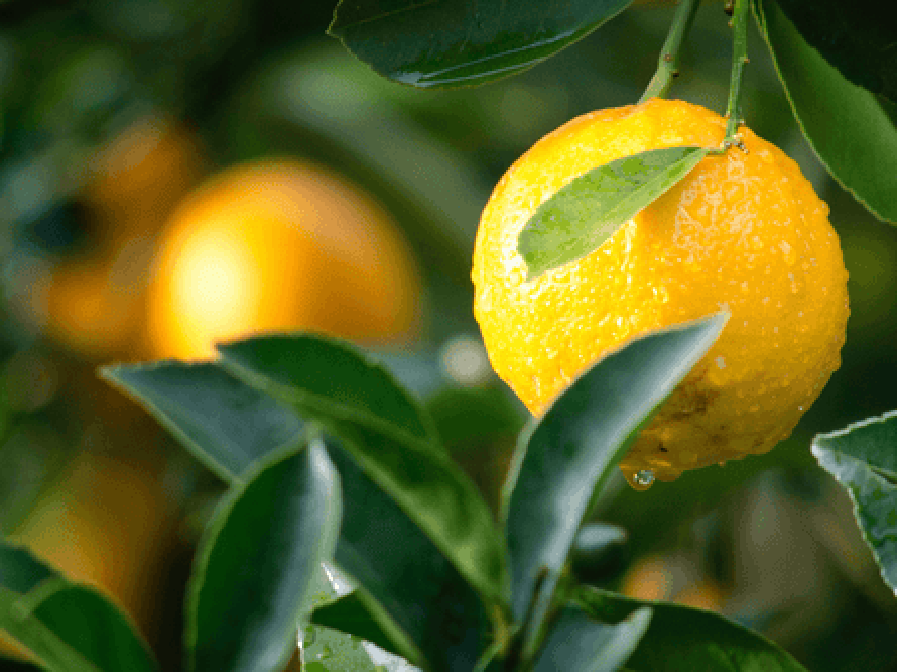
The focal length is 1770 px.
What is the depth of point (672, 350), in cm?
28.5
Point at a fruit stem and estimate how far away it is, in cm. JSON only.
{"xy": [738, 41], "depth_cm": 33.6}
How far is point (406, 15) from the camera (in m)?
0.331
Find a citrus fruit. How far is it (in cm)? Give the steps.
Location: (672, 281)
Edge pixels: (486, 208), (837, 354)
Size in pixels = √((837 − 486)² + (354 − 208)²) = 380 px
Physical size ≈ 7.1 cm
Depth = focal length × physical size / size in pixels = 1770 × 7.1 / 380 = 33.1 cm
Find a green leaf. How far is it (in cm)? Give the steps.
Location: (585, 451)
Edge pixels: (513, 612), (718, 313)
Size in pixels = √((718 − 513)² + (612 − 313)²) = 363 px
Physical size ≈ 5.9 cm
Depth = focal length × physical size / size in pixels = 1770 × 5.9 / 363 = 28.8 cm
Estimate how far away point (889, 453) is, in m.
0.325
